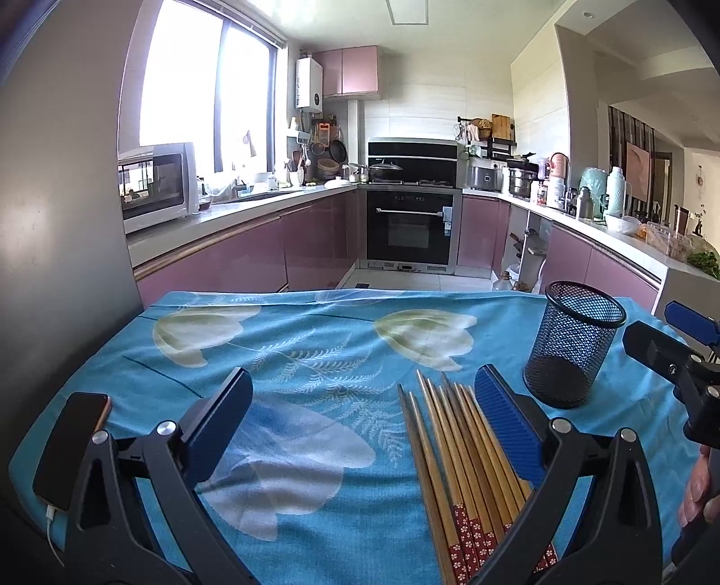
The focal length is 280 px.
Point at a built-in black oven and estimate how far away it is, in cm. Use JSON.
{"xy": [408, 224], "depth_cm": 234.6}
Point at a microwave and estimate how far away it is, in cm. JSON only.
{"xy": [156, 177], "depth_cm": 59.3}
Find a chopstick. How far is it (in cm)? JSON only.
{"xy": [426, 456], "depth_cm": 17.5}
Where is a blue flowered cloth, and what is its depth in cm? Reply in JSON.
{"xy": [313, 490], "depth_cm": 14.8}
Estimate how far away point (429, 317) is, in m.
0.36
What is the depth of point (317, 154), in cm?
249.8
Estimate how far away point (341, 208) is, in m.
1.97
